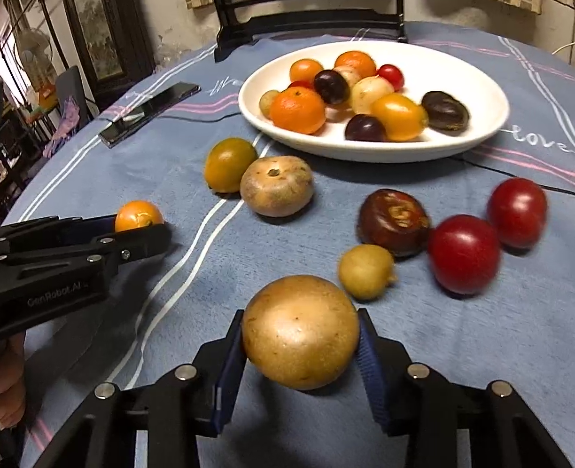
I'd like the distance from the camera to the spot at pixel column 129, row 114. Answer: From where the picture was taken, the spot at pixel column 129, row 114 is about 361 millimeters away.
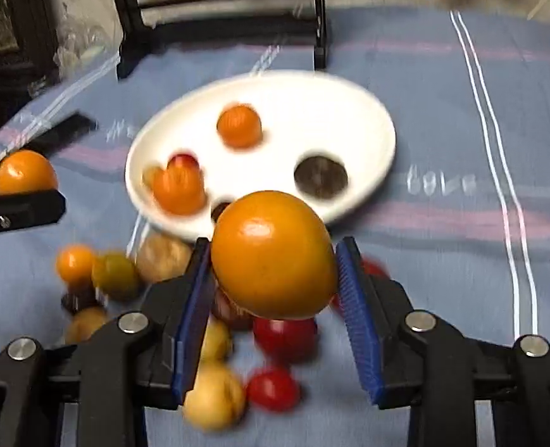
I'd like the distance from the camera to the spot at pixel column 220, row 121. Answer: From where the picture was taken, the spot at pixel column 220, row 121 is about 371 millimeters away.
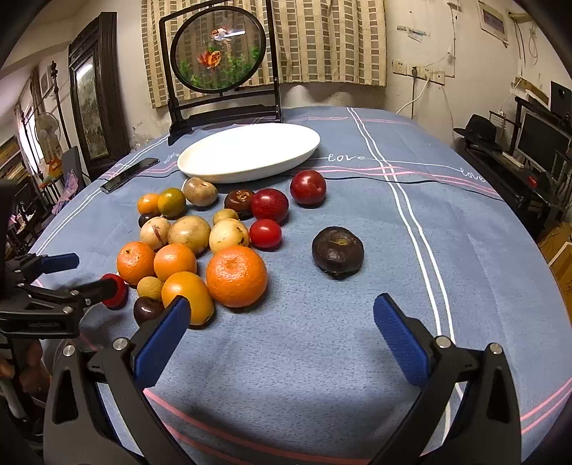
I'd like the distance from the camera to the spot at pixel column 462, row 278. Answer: From where the picture was taken, the spot at pixel column 462, row 278 is about 147 millimeters away.
